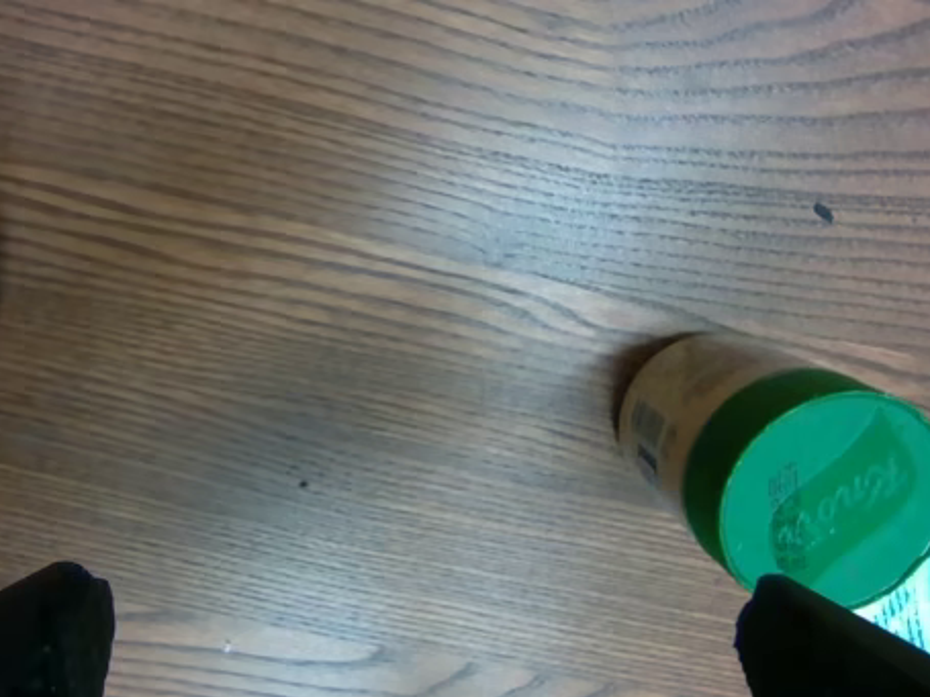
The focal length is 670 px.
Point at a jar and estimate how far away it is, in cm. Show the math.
Location: (796, 460)
Edge pixels: (740, 581), (821, 368)
Size in the image = sqrt((821 - 740)^2 + (581 - 368)^2) = 228 px
True size: about 6.4 cm
Distance = focal length * true size / size in the image = 670 * 6.4 / 228 = 18.8 cm
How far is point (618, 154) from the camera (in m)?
0.236
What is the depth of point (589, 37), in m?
0.227
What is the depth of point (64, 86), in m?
0.223
